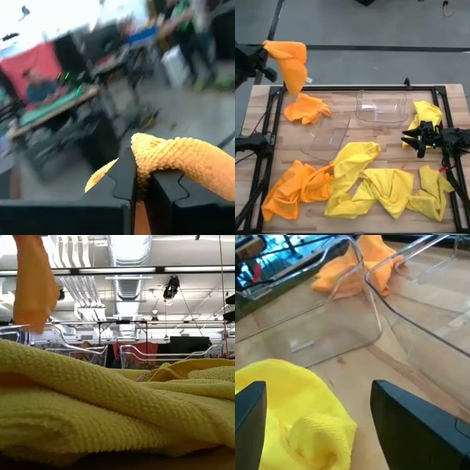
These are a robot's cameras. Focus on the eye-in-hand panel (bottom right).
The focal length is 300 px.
how about pixel x=394, y=465, is it farther than 200 millimetres from the camera
No.

how about pixel x=314, y=385, is it farther than 100 millimetres from the camera
Yes.

how about pixel x=449, y=334, is it farther than 800 millimetres from the camera
No.

how about pixel x=410, y=427, is it farther than 200 millimetres from the camera
No.

how about pixel x=358, y=460, is it farther than 620 millimetres from the camera
No.

